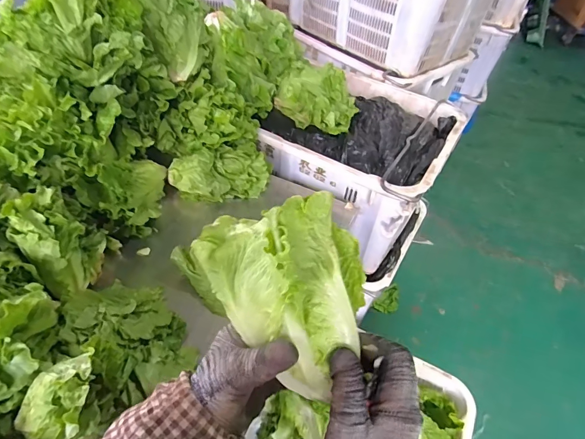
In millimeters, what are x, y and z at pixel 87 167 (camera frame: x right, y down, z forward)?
(-369, -94, 683)

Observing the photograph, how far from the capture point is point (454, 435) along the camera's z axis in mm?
981

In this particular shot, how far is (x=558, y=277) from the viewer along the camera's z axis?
5.756 feet

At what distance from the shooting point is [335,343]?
0.293m

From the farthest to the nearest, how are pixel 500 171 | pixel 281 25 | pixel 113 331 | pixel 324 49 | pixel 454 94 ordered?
1. pixel 500 171
2. pixel 454 94
3. pixel 324 49
4. pixel 281 25
5. pixel 113 331

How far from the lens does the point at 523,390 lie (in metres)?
1.459

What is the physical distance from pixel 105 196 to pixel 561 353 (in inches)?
70.56

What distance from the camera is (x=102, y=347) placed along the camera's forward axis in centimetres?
44.4

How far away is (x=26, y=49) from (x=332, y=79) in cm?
70.0

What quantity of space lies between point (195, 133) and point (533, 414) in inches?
60.70

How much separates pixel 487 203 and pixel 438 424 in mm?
1620

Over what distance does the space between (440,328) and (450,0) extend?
1223 mm

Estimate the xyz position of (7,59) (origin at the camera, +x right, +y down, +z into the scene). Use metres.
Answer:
(-0.455, -0.256, 0.605)

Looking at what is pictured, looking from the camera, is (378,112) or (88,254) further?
(378,112)

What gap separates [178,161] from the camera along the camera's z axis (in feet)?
2.734

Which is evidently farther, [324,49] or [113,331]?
[324,49]

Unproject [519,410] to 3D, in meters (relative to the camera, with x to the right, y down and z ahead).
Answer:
(0.843, 0.711, 1.429)

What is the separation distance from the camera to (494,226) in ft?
7.371

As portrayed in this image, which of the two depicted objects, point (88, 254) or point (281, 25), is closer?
point (88, 254)

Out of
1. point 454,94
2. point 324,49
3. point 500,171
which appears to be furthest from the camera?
point 500,171

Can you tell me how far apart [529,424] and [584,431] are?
7.48 inches

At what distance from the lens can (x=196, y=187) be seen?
2.736ft

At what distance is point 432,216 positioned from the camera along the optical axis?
210.2 centimetres
